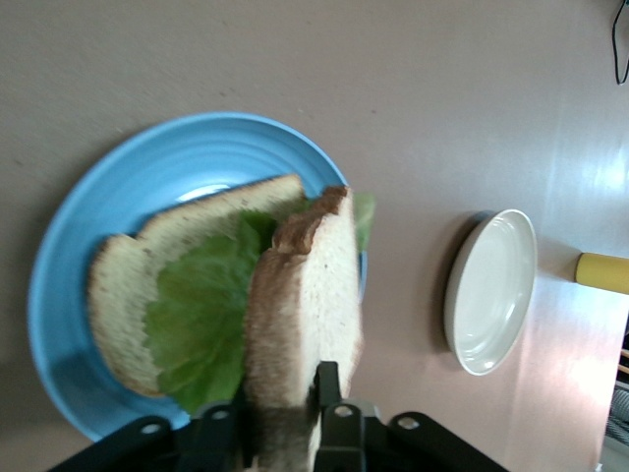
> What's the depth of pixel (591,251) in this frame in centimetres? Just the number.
76.2
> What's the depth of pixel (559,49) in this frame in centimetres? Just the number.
51.2
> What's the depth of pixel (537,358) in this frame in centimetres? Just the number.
64.9
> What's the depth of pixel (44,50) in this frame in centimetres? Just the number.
16.8
